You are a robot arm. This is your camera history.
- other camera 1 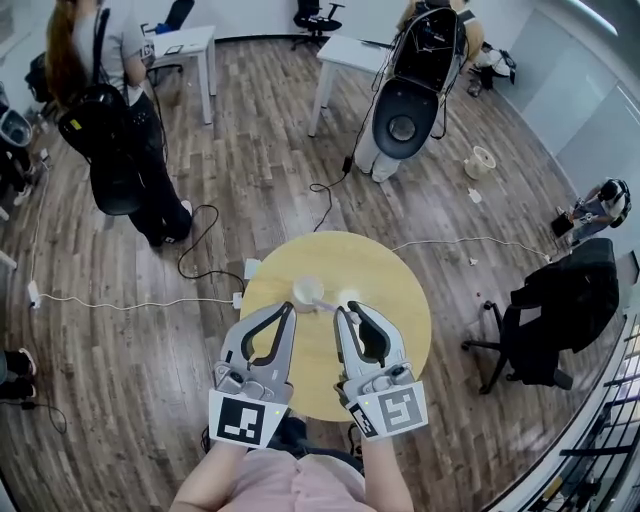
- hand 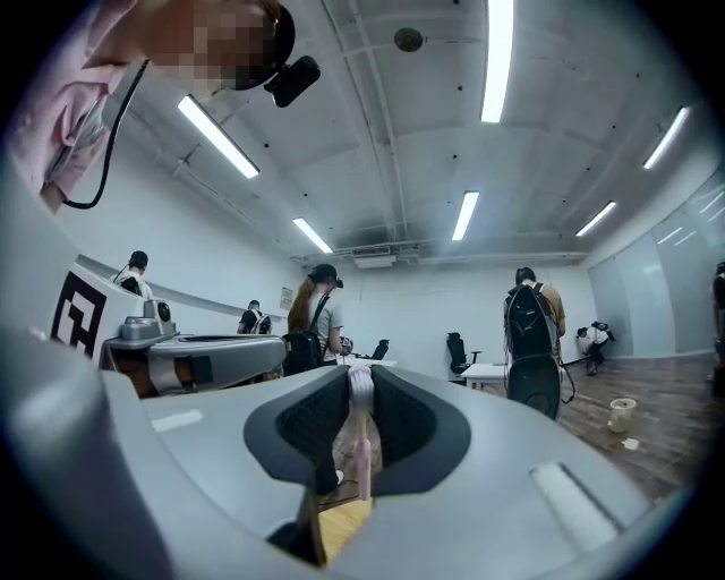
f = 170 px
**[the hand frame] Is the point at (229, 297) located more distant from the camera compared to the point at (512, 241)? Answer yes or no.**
No

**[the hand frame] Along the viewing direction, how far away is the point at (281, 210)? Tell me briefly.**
Relative to the camera, the point at (281, 210) sits at a depth of 3.0 metres.

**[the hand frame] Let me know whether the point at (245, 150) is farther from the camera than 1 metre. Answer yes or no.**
Yes

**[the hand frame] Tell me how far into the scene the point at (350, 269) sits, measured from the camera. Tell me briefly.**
Looking through the camera, the point at (350, 269) is about 4.6 metres away.

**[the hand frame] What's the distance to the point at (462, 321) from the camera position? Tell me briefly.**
In camera coordinates, the point at (462, 321) has a depth of 3.5 metres.

